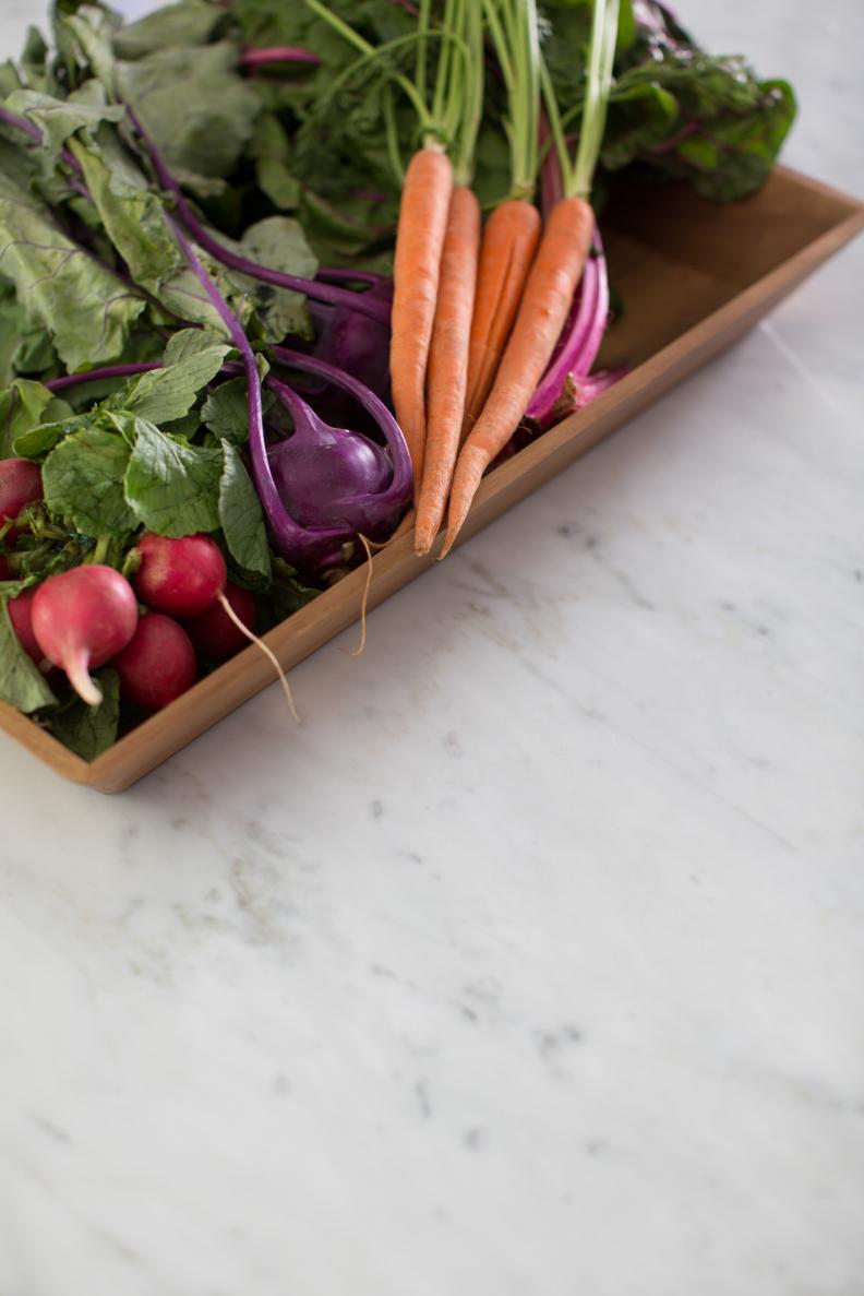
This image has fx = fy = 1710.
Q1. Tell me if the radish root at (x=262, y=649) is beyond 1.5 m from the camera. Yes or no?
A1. No

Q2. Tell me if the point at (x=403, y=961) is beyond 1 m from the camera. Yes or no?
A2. No

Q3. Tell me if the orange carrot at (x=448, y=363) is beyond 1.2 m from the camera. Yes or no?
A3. No

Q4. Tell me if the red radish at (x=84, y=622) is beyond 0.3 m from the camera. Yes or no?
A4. Yes

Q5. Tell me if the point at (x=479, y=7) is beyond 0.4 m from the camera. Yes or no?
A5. Yes

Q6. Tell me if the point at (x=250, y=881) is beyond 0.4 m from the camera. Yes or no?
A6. Yes

